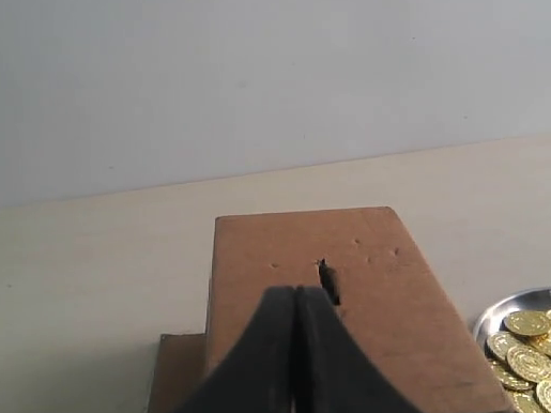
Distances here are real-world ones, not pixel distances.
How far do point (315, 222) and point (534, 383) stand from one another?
0.183 m

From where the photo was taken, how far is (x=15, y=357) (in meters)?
0.417

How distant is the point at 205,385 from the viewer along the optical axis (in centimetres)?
7.8

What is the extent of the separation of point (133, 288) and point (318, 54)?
0.358 meters

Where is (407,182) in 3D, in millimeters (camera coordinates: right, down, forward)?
(167, -31, 663)

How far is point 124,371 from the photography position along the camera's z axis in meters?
0.398

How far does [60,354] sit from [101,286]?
0.086m

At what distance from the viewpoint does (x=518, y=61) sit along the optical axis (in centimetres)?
72.8

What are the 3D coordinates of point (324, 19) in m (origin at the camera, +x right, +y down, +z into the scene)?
(0.060, -0.226, 0.629)

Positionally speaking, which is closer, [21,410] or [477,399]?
[477,399]

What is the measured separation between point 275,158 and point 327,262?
39.1 centimetres

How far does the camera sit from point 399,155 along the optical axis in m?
0.741

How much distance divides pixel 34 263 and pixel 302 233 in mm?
310

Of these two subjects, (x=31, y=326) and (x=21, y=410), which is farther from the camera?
(x=31, y=326)

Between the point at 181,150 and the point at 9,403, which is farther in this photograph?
the point at 181,150

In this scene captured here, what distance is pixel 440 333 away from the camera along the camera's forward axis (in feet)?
0.871

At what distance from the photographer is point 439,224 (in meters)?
0.567

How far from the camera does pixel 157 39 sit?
23.29 inches

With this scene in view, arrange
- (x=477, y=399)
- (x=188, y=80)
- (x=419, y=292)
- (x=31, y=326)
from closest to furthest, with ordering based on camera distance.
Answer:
(x=477, y=399) → (x=419, y=292) → (x=31, y=326) → (x=188, y=80)

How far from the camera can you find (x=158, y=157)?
0.658 metres

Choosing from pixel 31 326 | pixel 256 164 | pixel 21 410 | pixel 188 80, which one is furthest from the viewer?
pixel 256 164

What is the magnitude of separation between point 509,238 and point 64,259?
449 millimetres

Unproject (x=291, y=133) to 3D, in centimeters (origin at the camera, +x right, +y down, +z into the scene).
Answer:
(2.1, -9.7, 69.0)
